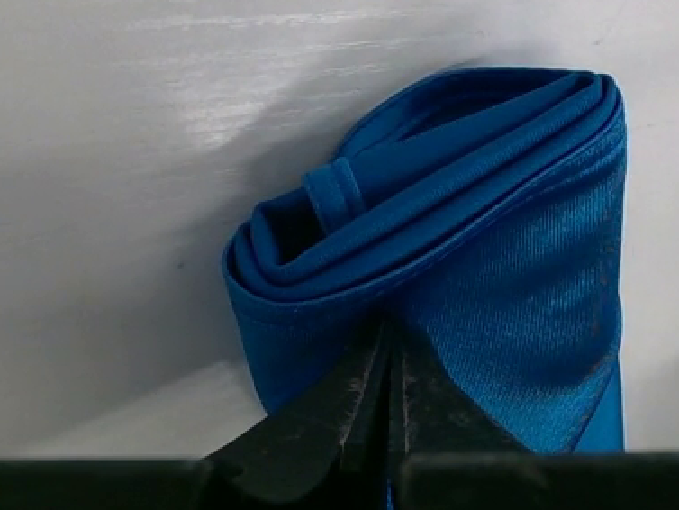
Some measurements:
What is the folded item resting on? A pale, whitish surface
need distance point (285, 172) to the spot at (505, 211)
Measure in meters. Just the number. 0.043
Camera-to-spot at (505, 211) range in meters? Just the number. 0.134
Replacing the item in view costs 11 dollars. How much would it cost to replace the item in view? 11 dollars
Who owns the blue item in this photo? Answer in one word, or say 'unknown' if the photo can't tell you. Unknown
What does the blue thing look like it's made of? It seems to be made of a smooth, slightly shiny fabric.
